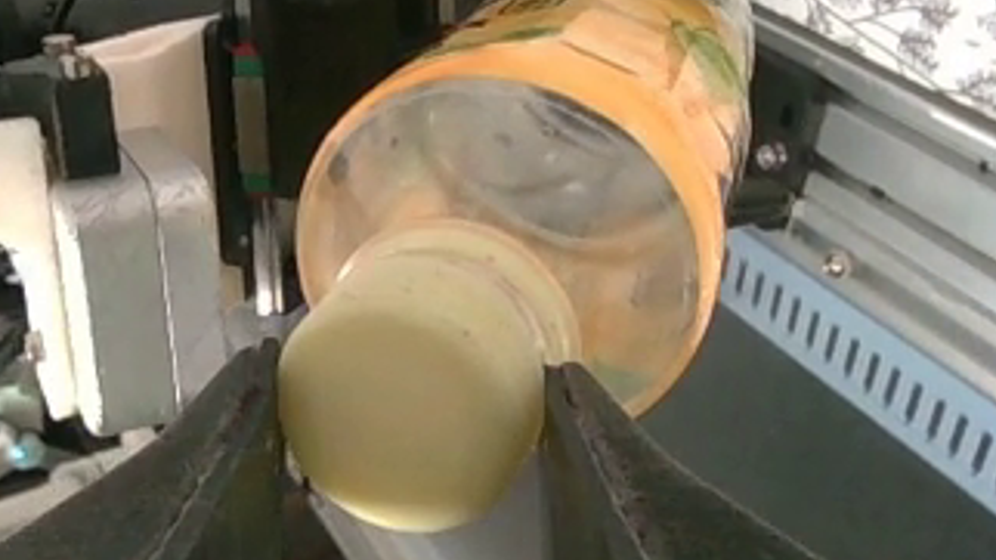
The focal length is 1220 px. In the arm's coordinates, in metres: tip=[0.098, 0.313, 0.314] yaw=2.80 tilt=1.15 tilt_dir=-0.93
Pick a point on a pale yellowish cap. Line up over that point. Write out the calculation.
Pale yellowish cap: pixel (400, 416)
Where the gripper would land: (560, 346)
Gap right in the image ≈ 0.011 m (measured in the arm's xy plane; from this camera angle, the point appears left of the landing spot)
Gap up in the image ≈ 0.002 m
Image right, in the arm's axes = (cos(yaw), sin(yaw)) = (cos(2.80), sin(2.80)) = (-0.942, 0.335)
Image up, in the arm's axes = (-sin(yaw), cos(yaw)) = (-0.335, -0.942)
Move = gap right × image right + gap up × image up = 0.011 × (-0.942, 0.335) + 0.002 × (-0.335, -0.942) = (-0.011, 0.002) m
Goal = tip + move = (0.098, 0.313) + (-0.011, 0.002) = (0.087, 0.315) m
Distance to move = √((-0.011)² + 0.002²) = 0.011 m
Lined up to begin with (within 0.02 m)? 0.011 < 0.02, so yes
